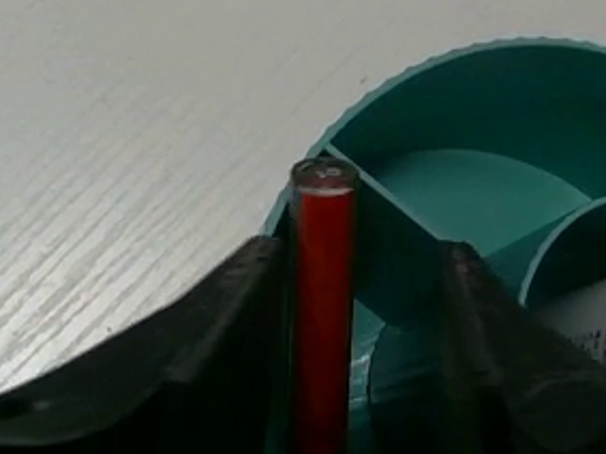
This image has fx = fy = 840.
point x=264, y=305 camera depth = 4.8 in
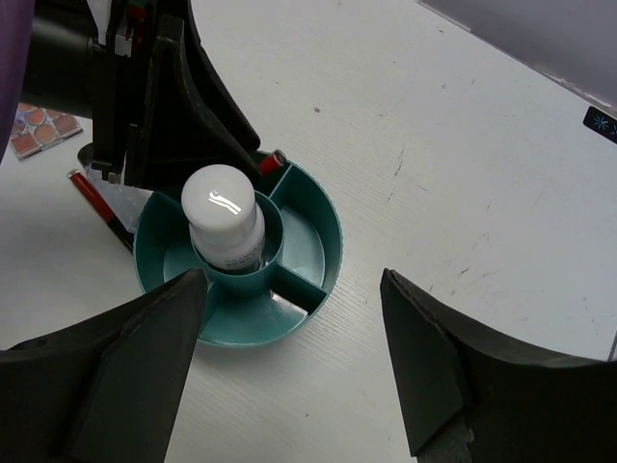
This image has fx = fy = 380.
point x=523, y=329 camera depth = 14.6 in
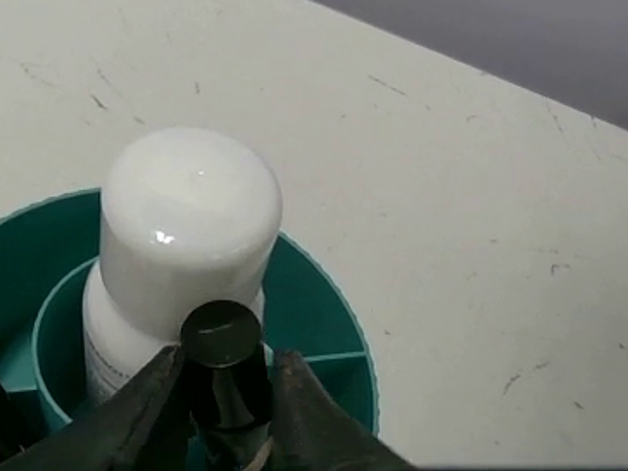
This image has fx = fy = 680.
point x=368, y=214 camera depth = 15.3 in
